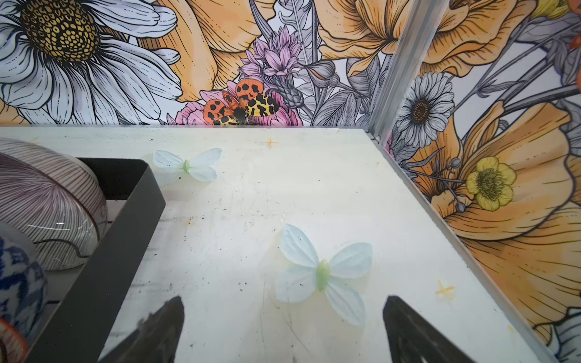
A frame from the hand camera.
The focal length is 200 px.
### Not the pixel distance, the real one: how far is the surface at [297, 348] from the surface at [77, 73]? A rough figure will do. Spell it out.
Twenty inches.

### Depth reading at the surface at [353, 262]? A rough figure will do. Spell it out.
Nine inches.

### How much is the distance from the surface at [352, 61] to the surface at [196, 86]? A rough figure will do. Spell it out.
Twelve inches.

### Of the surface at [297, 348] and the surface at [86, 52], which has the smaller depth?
The surface at [297, 348].

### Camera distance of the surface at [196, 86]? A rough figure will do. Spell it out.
Fifteen inches.

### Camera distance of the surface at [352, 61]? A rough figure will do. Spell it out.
Fifteen inches.

